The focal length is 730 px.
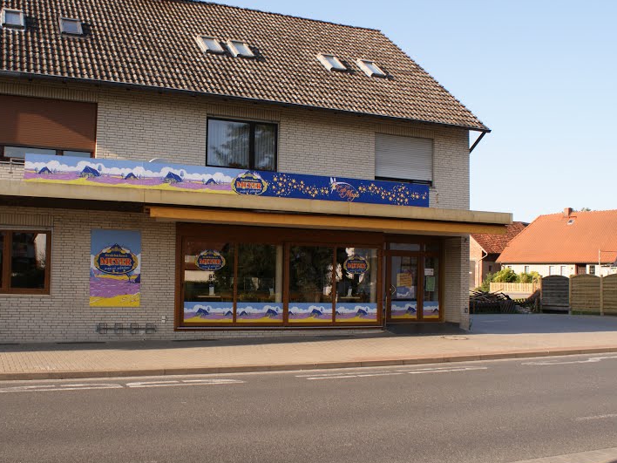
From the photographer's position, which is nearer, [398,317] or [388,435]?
[388,435]

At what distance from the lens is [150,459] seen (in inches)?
261

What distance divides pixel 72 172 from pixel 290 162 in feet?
18.8

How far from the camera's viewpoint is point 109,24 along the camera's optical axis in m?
19.2

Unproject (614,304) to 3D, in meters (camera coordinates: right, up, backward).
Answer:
(12.95, -3.12, -31.81)

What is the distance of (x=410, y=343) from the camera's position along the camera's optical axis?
17.1 meters

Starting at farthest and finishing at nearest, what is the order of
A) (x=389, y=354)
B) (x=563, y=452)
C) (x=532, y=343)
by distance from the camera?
1. (x=532, y=343)
2. (x=389, y=354)
3. (x=563, y=452)

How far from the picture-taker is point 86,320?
16.0 meters

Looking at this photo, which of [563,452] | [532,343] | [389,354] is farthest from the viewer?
[532,343]

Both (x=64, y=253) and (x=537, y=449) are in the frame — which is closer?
(x=537, y=449)

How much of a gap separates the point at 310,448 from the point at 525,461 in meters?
2.04

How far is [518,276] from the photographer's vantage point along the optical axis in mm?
56788

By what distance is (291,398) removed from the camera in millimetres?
10061

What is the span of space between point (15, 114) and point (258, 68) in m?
6.62

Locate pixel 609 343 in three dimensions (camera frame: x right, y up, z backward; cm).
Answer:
(746, -278, -1861)

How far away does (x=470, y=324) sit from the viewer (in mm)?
21279

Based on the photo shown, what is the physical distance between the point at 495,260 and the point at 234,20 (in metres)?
50.3

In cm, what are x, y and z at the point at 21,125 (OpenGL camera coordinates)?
(-632, 233, -1573)

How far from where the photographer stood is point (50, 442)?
7046 millimetres

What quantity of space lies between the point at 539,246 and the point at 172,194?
5162 cm

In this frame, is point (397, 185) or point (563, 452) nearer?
point (563, 452)

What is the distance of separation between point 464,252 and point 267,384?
425 inches

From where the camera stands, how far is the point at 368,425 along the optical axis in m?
8.43
